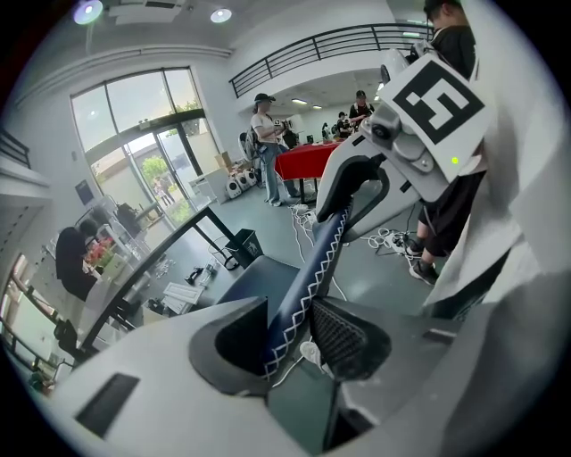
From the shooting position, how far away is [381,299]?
29.18 inches

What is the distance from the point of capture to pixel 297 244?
4.384 feet

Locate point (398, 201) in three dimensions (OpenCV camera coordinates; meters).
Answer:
(0.102, -0.026, 0.103)

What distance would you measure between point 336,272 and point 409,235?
2.639ft

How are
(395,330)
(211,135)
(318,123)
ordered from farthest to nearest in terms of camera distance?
(318,123)
(211,135)
(395,330)

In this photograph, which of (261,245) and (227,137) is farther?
(227,137)

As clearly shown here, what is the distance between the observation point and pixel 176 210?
3.122m

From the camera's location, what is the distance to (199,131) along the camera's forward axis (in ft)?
10.496

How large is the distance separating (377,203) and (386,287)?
3.301ft

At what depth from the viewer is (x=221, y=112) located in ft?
10.858

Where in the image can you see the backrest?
(317, 260)

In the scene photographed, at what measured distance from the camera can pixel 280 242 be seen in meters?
1.424

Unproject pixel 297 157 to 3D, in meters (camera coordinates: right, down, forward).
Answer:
(0.105, -0.767, 1.343)

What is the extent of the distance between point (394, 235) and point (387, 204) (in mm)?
1258

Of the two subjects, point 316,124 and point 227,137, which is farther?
point 316,124

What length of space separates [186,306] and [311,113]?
805.6cm

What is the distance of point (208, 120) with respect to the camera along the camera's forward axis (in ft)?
10.578

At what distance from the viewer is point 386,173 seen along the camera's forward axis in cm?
10.6
